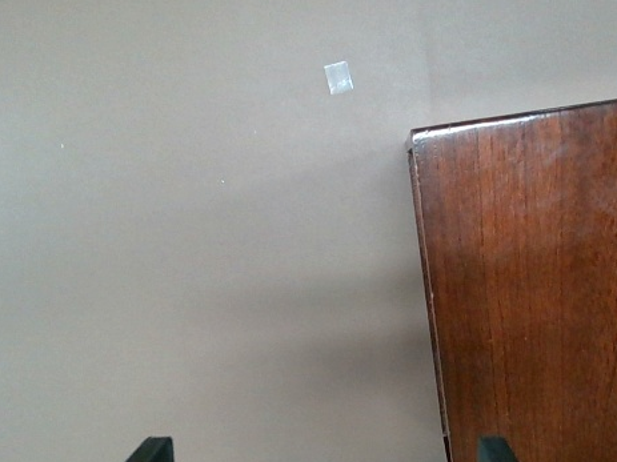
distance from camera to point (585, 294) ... 0.33 meters
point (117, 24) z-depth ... 0.57 meters
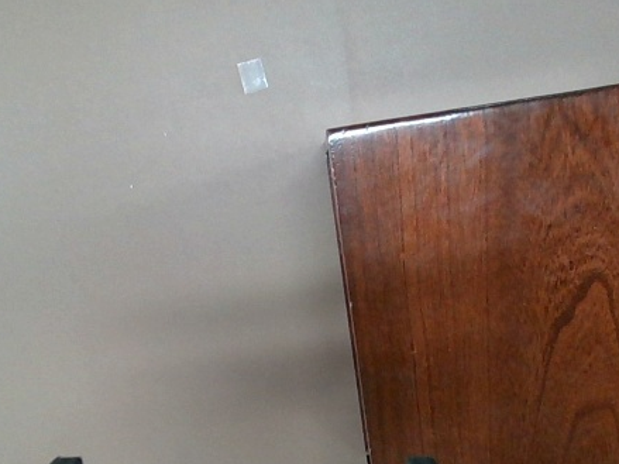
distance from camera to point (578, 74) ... 0.54 meters
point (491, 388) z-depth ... 0.36 meters
